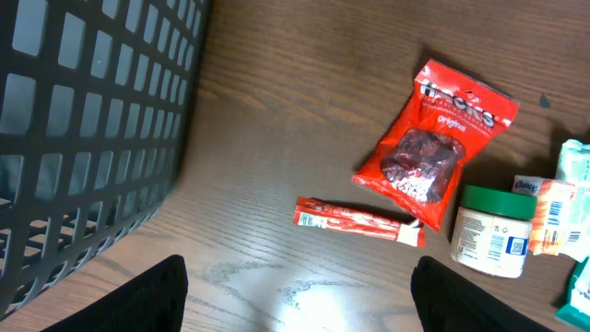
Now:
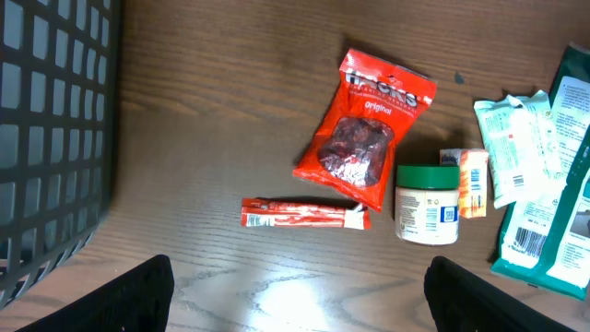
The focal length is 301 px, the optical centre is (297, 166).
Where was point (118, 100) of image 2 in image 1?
[195, 88]
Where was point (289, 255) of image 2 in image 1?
[335, 260]
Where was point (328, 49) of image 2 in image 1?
[404, 58]
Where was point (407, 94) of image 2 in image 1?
[484, 112]
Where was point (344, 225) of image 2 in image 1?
[397, 239]
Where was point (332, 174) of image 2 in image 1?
[393, 185]
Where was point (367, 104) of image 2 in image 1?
[440, 118]
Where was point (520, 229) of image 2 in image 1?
out of view
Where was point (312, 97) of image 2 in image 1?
[381, 104]
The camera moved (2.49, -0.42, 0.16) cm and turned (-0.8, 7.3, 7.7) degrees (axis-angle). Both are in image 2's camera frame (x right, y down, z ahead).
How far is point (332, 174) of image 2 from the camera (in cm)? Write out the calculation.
Match in image 1: (393, 185)
Lens distortion: small
Without the rotation = (393, 185) rotated by (0.8, -7.3, -7.7) degrees = (354, 170)
Shift in x = 354 - 332 = 22 px
Pixels from centre = 354 - 297 = 57 px
Depth = (focal length * move right - pixels from centre * move ahead) / shift = (301 * 2.49 - 57 * 0.16) / 22 = (749.49 - 9.12) / 22 = 740.37 / 22 = 33.7 cm
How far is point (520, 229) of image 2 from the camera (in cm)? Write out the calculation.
Match in image 1: out of view, so can't triangulate
Depth by eye: about 37.4 cm
